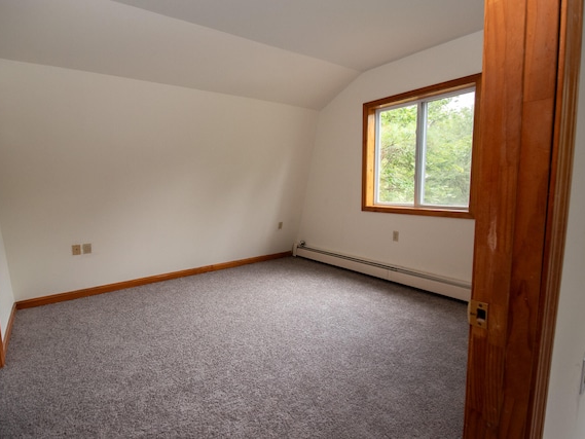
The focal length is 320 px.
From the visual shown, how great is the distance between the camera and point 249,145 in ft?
12.6

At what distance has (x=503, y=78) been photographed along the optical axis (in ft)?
1.87

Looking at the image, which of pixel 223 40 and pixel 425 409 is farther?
pixel 223 40

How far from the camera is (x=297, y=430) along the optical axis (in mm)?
1479

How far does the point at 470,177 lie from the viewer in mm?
3020

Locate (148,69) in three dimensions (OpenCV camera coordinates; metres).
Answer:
(-1.23, -1.28, 2.72)

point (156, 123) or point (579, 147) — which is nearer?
point (579, 147)

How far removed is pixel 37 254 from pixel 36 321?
2.03 feet

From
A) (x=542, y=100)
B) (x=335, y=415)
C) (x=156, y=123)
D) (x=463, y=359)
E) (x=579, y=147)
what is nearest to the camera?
(x=542, y=100)

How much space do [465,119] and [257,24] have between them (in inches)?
81.4

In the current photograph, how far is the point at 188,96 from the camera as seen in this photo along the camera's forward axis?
3125 mm

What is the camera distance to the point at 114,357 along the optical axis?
206cm

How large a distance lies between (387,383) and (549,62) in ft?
5.76

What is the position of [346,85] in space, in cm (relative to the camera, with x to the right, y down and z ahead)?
(65, -160, 389)

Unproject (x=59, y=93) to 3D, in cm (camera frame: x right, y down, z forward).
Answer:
(-186, -101, 251)

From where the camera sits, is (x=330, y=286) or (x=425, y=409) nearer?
(x=425, y=409)

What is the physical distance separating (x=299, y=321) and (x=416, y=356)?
3.00 ft

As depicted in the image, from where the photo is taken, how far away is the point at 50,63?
2396 mm

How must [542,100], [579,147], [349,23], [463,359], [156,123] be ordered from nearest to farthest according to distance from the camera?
[542,100] → [579,147] → [463,359] → [349,23] → [156,123]

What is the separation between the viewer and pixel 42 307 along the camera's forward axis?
2.88 meters

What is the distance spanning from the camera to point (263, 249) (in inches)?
184

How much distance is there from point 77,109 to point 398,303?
10.7 feet

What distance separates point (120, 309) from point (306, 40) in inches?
112
